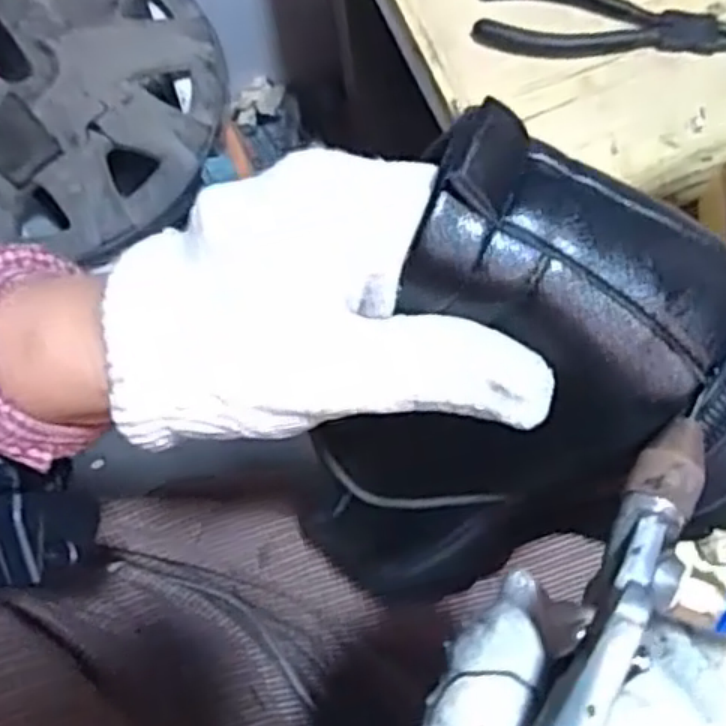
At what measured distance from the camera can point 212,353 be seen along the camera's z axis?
0.767 feet

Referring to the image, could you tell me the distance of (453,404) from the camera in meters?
0.23

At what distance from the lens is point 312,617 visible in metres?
0.45

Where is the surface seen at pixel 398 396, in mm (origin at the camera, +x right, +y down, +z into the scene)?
(10, 10, 226)

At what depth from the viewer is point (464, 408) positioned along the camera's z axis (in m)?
0.23

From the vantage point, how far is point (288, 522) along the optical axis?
48.6 centimetres

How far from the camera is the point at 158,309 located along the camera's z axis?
23.9 cm

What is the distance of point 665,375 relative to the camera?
22.5 cm

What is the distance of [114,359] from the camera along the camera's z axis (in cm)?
23.6

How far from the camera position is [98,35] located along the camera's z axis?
74.1 centimetres
